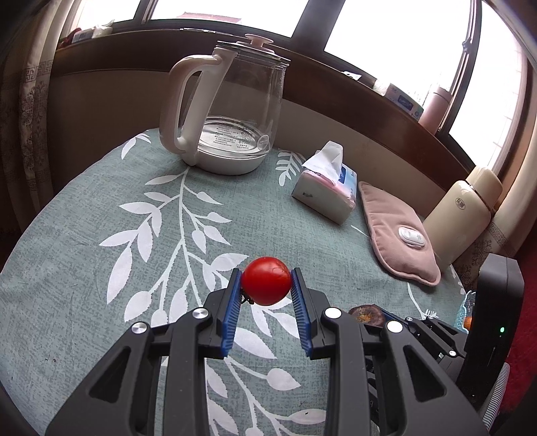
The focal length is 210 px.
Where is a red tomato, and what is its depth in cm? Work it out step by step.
Position in the image: (265, 280)
Opposite edges: (248, 265), (285, 296)
Size in pixels = sqrt((285 - 248)**2 + (296 - 265)**2) = 48 px
Actual size ~ 2.7 cm
Depth = focal length * actual size / size in pixels = 210 * 2.7 / 48 = 11.8 cm
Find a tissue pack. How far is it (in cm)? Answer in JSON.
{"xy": [329, 194], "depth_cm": 28.3}
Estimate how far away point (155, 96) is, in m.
0.38
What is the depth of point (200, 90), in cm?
21.4
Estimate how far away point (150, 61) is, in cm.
32.3
